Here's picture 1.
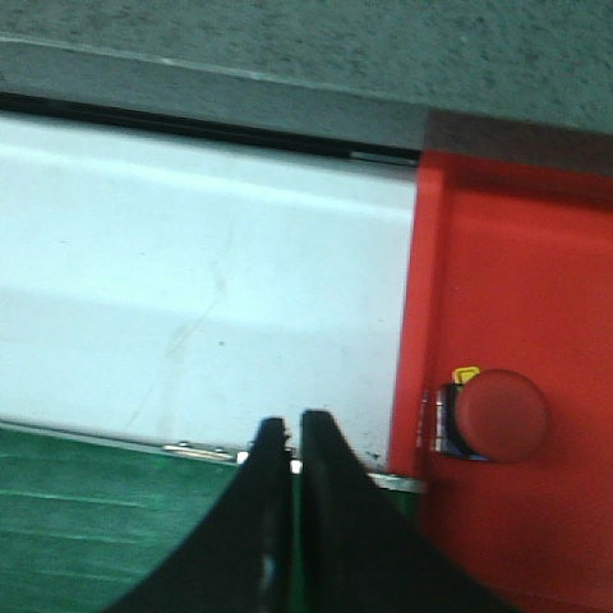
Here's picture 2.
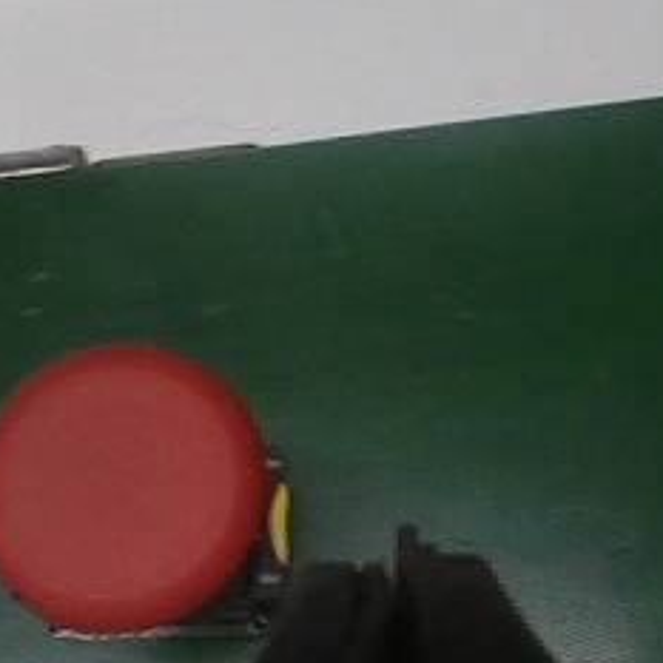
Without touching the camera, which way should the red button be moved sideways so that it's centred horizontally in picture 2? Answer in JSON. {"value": "right"}
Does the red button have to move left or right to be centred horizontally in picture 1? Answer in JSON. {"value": "left"}
